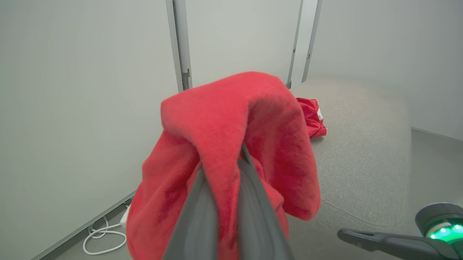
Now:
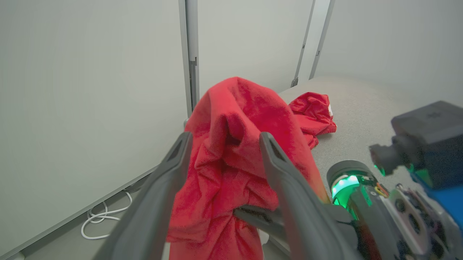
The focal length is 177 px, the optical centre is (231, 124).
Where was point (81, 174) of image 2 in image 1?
[81, 190]
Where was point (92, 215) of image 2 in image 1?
[93, 230]
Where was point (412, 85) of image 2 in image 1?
[402, 82]
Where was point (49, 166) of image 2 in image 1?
[49, 184]
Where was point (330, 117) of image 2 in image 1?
[320, 120]
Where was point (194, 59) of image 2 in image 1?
[186, 70]
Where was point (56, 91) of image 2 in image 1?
[52, 111]
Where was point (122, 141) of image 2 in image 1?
[119, 155]
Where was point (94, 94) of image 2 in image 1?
[90, 112]
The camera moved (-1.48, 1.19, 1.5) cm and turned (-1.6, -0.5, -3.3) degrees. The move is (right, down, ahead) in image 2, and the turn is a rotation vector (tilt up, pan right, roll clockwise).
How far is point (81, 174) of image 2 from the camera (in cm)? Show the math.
Same point in image 1: (81, 190)
Lens distortion: too large to triangulate
Depth ~ 54.4 cm
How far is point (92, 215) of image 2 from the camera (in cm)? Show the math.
Same point in image 1: (93, 230)
Lens distortion: too large to triangulate
Depth ~ 63.2 cm
